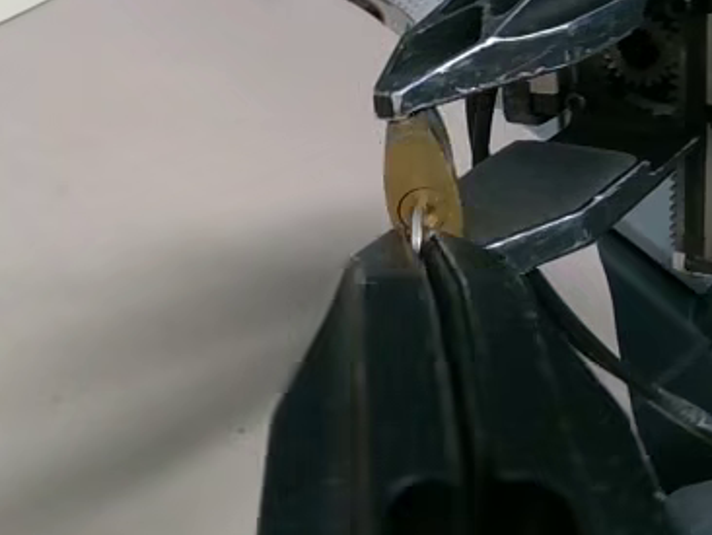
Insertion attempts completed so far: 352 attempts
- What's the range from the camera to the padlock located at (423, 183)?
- 98 mm.
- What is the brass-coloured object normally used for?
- locking things securely
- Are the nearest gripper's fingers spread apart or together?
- together
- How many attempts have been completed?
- So far, 352 attempts have been completed.
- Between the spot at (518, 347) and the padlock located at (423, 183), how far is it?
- 32 mm.
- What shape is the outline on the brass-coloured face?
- a circle
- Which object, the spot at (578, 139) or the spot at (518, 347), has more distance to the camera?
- The spot at (578, 139).
